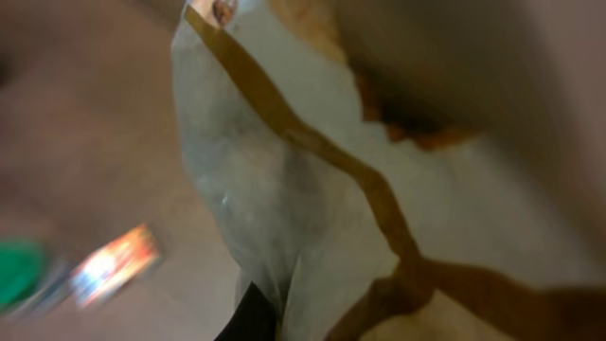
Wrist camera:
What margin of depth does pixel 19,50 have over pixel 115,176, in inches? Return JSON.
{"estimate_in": 2.9}
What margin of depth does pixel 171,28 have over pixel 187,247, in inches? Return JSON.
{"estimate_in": 6.1}
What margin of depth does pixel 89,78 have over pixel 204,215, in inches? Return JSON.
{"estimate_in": 3.0}
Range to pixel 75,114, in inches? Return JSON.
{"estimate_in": 18.8}
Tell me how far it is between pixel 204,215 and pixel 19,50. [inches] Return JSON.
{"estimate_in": 17.4}
